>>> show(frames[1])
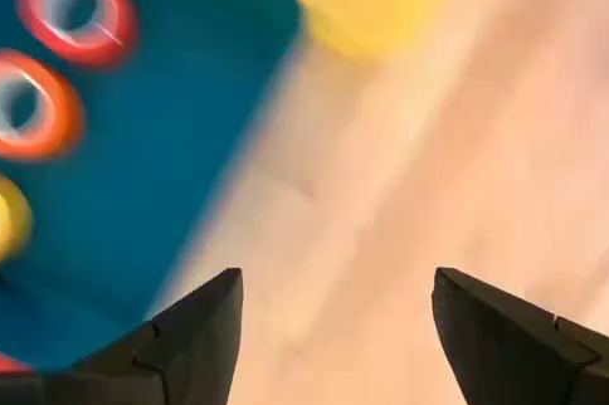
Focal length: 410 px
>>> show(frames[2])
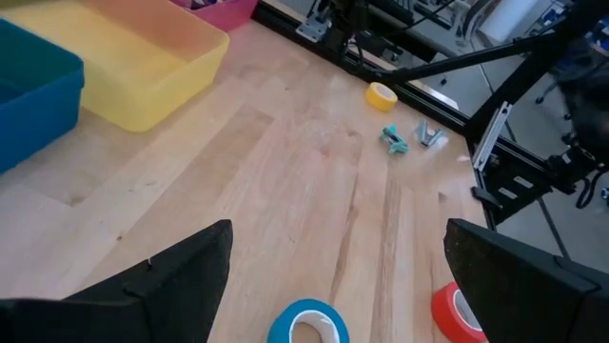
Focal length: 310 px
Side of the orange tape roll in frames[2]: right.
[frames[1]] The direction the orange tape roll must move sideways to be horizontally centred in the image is right.
